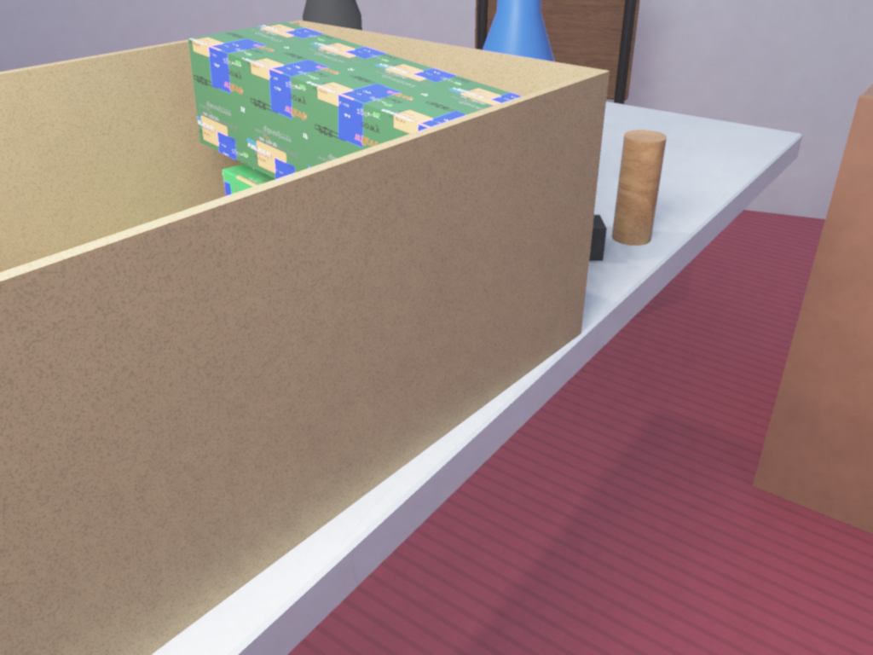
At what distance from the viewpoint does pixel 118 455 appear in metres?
0.260

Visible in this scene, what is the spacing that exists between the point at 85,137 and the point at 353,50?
0.173 metres

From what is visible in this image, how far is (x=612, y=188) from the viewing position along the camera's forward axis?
74.2 centimetres

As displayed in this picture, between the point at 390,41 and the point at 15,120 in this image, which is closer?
the point at 15,120

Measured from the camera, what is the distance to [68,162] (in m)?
0.470

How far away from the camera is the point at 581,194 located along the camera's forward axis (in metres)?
0.448

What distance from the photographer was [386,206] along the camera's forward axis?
32.2 cm

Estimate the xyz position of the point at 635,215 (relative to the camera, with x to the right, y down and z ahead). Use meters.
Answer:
(0.160, -0.090, 0.617)

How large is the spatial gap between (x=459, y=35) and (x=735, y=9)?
92.5 cm

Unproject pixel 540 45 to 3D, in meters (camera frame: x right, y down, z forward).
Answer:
(0.075, -0.203, 0.553)

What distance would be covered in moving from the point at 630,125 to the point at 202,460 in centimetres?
76.7

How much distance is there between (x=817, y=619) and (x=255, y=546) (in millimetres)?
1210

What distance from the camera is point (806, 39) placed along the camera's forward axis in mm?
2415

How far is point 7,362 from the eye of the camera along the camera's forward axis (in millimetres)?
220

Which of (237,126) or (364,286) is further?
(237,126)

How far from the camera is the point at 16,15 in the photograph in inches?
132.70

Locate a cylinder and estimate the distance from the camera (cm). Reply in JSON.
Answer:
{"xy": [638, 186], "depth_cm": 60.5}

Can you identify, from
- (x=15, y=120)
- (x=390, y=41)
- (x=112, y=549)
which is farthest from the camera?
(x=390, y=41)
